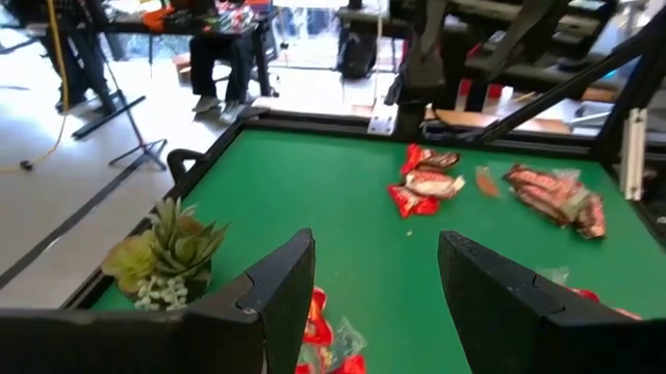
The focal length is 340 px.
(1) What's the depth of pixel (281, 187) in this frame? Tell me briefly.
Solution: About 22.8 in.
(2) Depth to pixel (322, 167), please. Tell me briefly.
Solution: Roughly 24.5 in.
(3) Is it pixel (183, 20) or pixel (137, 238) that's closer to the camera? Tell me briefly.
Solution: Pixel (137, 238), by the look of it.
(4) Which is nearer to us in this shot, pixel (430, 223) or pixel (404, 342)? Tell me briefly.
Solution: The nearer one is pixel (404, 342).
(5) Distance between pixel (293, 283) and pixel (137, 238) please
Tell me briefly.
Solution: Best guess: 14.4 in.
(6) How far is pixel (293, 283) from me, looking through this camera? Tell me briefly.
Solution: Approximately 3.1 in.
